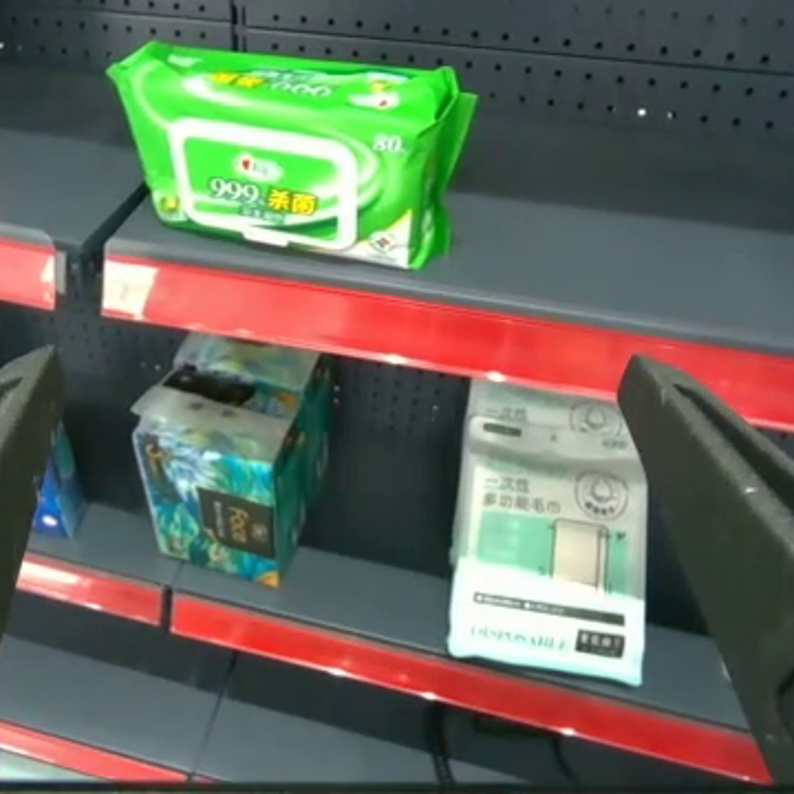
Query: How far does the green wipes pack at (292, 162) extend at its longest (cm)?
Result: 18.6 cm
Query: What's the actual width across the green wipes pack at (292, 162) (cm)?
Result: 10.8 cm
Query: How far away does the green wipes pack at (292, 162) sit from the point where this was shot (cm)?
Result: 39.3 cm
